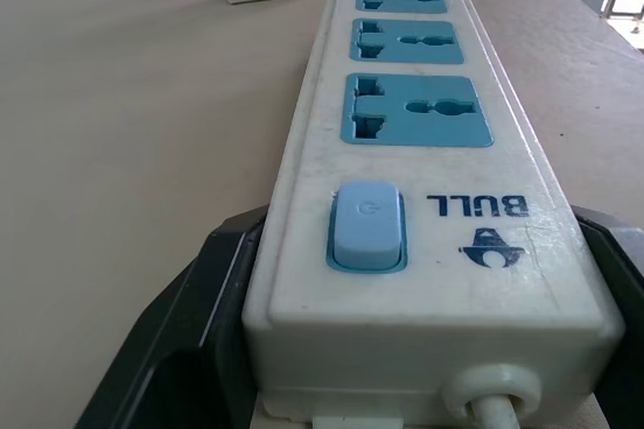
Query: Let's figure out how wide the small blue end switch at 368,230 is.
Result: 1.1 centimetres
